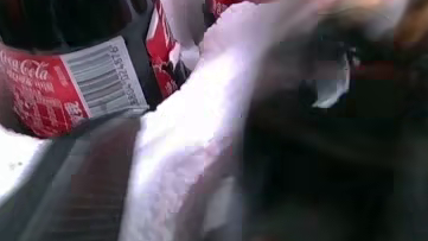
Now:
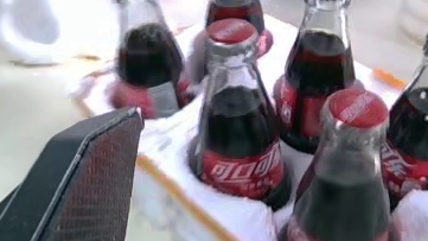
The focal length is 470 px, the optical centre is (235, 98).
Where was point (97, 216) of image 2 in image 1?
on the gripper
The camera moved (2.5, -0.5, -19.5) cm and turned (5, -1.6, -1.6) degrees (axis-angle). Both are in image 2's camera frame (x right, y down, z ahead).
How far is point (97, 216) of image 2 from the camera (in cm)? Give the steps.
In image 1: it moves with the camera, so can't triangulate
Estimated depth ~ 7.5 cm
